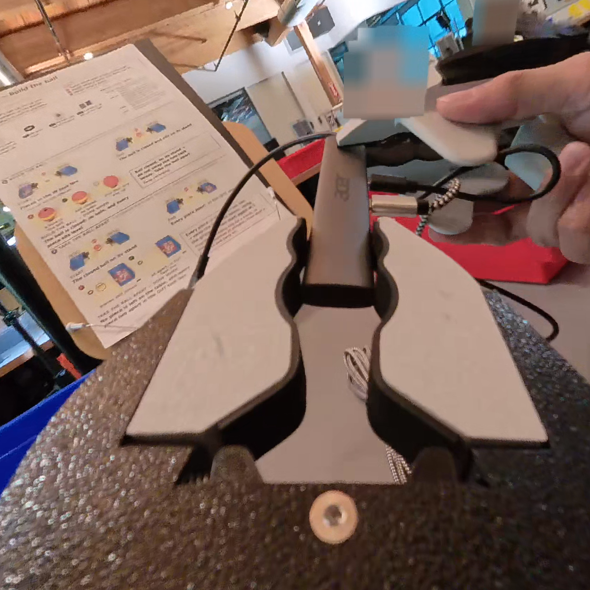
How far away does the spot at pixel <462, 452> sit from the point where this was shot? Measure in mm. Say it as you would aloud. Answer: sixty-three millimetres
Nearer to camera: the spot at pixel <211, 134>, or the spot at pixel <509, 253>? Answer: the spot at pixel <509, 253>
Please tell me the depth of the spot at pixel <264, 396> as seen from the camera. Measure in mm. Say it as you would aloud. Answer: seventy-one millimetres
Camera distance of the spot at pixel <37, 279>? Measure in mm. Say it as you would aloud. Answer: five hundred millimetres
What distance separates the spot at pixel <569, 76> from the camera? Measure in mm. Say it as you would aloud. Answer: one hundred thirty-eight millimetres
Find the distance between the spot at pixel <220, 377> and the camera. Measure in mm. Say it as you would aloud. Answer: seventy-six millimetres
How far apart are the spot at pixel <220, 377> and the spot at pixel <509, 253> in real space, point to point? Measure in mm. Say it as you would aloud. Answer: three hundred twenty millimetres
